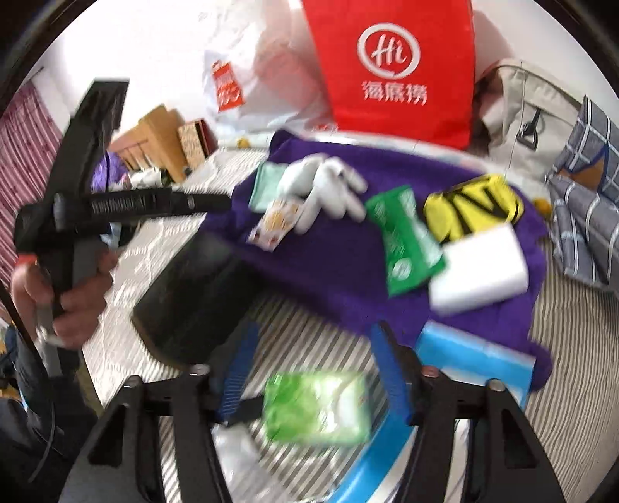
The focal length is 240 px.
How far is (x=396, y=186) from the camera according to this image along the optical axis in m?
0.267

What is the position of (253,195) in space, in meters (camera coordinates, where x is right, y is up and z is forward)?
(-0.078, 0.088, 0.294)

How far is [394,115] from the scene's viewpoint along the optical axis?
28.9 centimetres

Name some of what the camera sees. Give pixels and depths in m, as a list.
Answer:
- light green pack (317, 410): 0.146 m
- blue pack (476, 360): 0.106 m
- white sponge (480, 267): 0.141 m

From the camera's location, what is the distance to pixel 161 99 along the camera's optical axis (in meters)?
0.620

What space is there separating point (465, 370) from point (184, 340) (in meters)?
0.201

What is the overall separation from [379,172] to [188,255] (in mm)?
242

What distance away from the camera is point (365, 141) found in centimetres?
28.6

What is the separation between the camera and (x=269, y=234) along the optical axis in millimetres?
257

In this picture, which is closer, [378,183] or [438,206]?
[438,206]

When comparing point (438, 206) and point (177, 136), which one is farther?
point (177, 136)

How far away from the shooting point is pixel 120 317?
269 millimetres

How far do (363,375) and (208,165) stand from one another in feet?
1.585

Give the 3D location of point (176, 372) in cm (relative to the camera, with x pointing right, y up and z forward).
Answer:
(-14.9, -11.8, 20.5)

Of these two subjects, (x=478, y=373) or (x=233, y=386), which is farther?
(x=478, y=373)

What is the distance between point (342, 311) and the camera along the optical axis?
6.97 inches

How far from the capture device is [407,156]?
0.255 m

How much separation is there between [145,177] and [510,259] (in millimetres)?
1386
